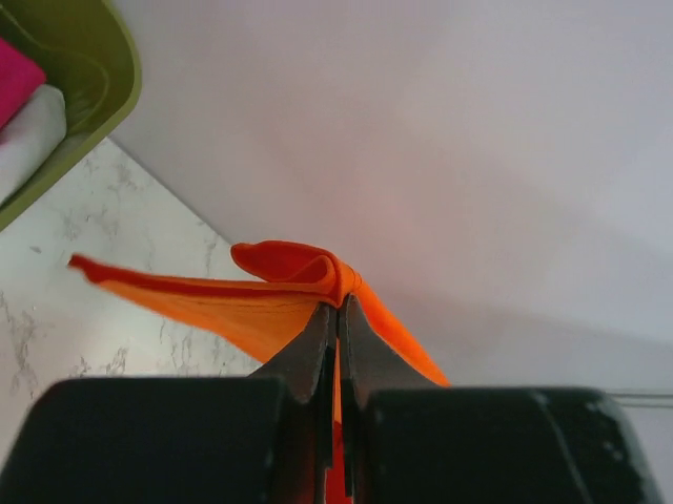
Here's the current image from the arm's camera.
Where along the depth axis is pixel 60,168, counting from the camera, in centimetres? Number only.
31.2
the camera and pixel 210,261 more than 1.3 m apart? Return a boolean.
false
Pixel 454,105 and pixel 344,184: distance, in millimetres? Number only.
167
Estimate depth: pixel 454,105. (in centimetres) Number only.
39.3
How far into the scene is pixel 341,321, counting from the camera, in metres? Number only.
0.115
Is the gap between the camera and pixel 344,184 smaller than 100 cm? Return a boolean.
true
